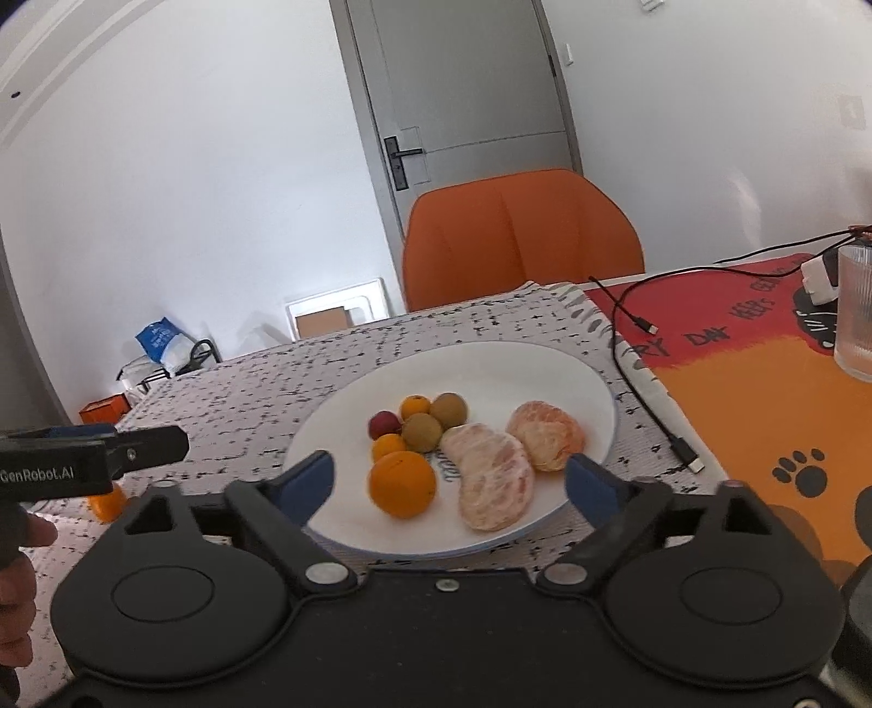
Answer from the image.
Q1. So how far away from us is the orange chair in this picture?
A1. 0.778 m or so.

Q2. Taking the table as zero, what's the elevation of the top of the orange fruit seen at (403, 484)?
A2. Its top is 0.038 m up.

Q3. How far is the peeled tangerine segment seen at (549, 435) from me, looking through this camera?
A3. It's roughly 0.222 m from the lens.

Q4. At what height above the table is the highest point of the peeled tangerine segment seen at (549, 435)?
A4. Its top is 0.035 m up.

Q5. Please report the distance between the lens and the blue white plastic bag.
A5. The blue white plastic bag sits about 1.655 m away.

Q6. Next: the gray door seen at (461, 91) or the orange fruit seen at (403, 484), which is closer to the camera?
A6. The orange fruit, I think.

